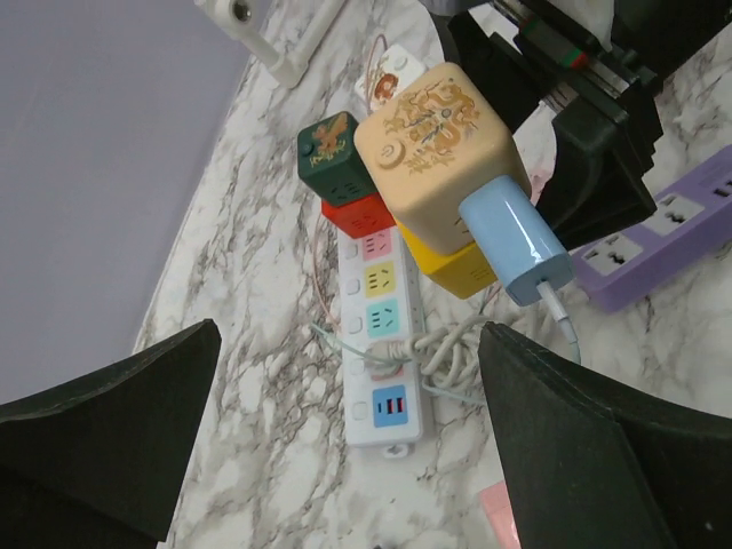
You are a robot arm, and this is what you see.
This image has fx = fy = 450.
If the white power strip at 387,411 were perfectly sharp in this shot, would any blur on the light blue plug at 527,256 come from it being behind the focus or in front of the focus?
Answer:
in front of the focus
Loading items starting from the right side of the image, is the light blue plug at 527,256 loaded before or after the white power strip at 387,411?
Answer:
before
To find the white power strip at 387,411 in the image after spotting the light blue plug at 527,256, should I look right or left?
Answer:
left
